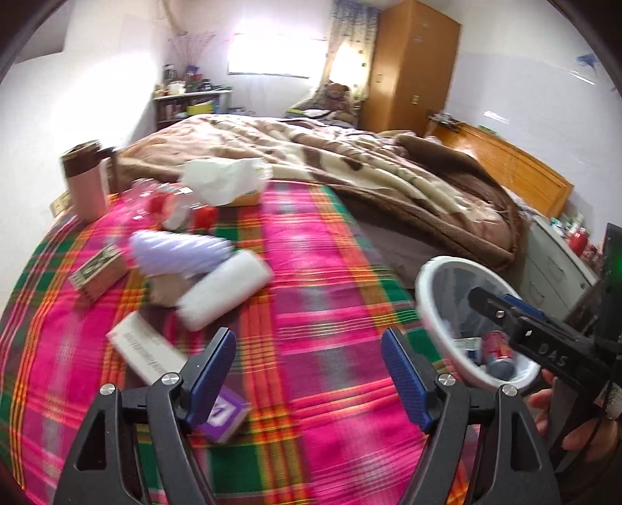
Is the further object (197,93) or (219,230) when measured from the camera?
(197,93)

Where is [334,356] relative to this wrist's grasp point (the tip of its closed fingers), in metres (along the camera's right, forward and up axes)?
(0.024, 0.068, -0.042)

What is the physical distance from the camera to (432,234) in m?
0.564

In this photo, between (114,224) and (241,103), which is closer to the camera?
(114,224)

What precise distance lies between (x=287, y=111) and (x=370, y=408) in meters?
2.494

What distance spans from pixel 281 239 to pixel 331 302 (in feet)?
0.371

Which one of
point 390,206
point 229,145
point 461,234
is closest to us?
point 390,206

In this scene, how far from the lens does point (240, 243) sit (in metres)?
0.291

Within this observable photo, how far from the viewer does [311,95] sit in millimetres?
1970

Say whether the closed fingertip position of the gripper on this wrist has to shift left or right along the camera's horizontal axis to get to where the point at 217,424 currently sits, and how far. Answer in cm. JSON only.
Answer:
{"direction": "left", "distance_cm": 5.8}

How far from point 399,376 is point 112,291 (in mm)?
278

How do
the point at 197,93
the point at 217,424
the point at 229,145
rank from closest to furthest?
the point at 217,424 < the point at 229,145 < the point at 197,93

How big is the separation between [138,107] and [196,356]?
2.303 metres

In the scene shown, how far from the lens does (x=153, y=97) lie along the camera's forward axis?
1.460m

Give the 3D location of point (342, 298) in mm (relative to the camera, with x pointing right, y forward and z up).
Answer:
(37, 251, -32)

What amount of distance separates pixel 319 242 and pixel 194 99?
2.425m

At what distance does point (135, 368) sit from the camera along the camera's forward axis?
0.444 ft

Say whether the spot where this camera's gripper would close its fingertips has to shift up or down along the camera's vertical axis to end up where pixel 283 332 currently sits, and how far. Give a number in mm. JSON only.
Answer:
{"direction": "down", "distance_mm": 23}

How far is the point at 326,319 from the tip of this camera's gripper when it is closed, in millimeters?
100

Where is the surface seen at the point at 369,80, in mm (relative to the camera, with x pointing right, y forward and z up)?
(640, 1867, 1954)

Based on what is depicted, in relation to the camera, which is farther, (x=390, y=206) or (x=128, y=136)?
(x=128, y=136)

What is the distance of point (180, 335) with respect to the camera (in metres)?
0.187

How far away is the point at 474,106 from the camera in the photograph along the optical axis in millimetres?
1222

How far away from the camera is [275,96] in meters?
2.063

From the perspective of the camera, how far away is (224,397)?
0.138 m

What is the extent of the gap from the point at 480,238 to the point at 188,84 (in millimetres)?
2693

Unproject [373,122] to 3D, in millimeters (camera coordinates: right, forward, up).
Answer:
(632, 1939, 1399)
